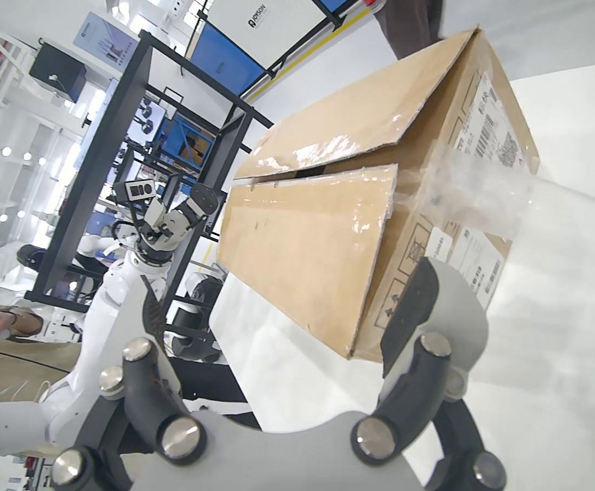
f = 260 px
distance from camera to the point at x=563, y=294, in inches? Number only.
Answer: 8.4
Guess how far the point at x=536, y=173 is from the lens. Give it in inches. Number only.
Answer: 9.8
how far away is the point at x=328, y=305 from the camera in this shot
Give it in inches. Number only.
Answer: 7.2
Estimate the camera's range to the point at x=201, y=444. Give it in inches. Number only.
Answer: 2.1
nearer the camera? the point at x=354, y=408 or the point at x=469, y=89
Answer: point at x=469, y=89
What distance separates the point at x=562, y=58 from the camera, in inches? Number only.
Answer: 33.5
